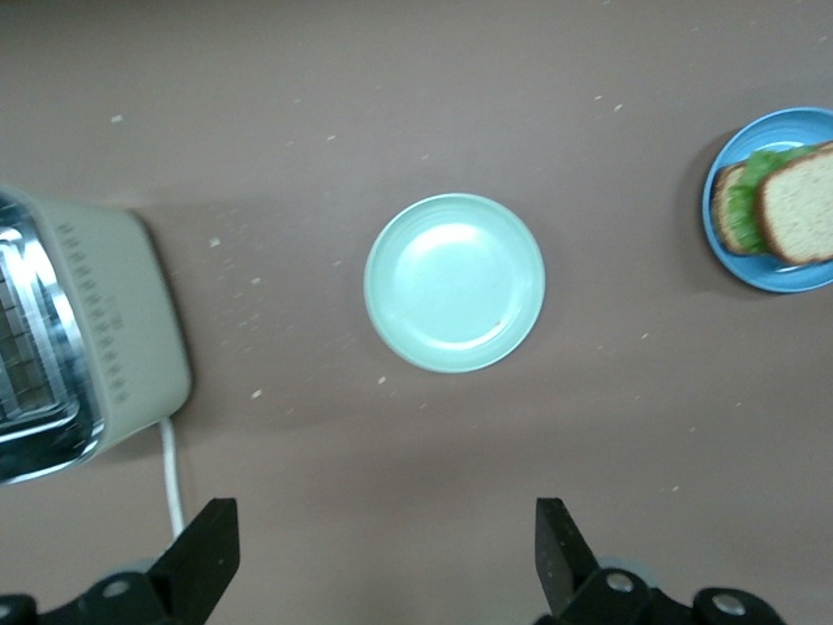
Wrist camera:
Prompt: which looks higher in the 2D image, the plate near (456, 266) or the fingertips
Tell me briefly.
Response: In the 2D image, the plate near (456, 266) appears higher than the fingertips.

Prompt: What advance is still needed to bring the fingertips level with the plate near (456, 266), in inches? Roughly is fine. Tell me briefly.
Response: Close to 17 inches.

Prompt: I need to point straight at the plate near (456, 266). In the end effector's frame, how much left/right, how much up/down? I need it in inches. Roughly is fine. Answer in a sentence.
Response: Move 2 inches right and 3 inches up.

